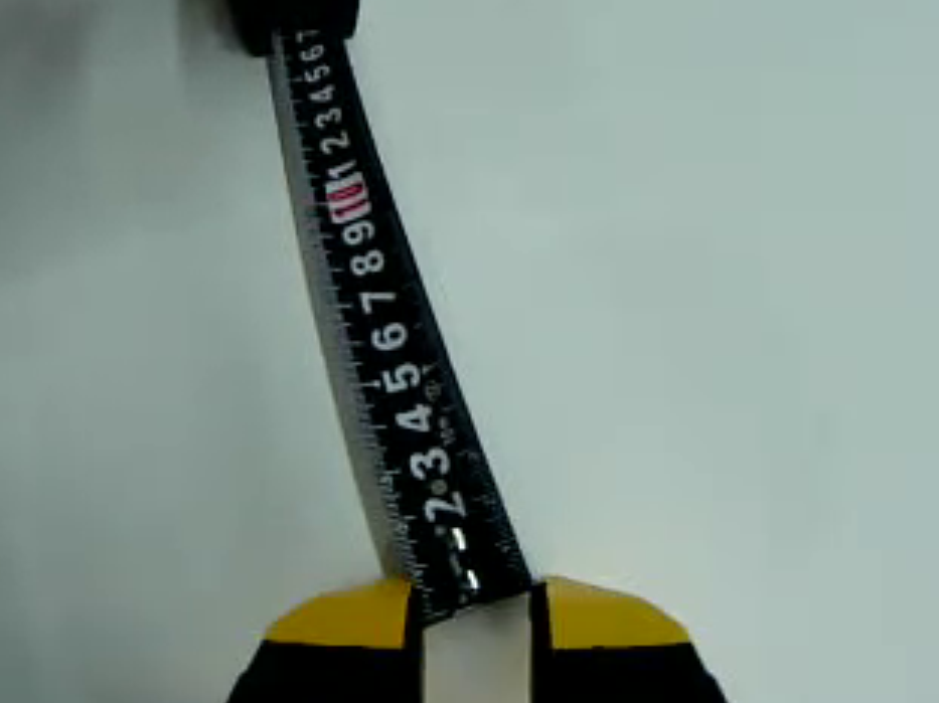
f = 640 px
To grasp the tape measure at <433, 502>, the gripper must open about 27 mm.
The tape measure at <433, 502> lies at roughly 124 mm from the camera.
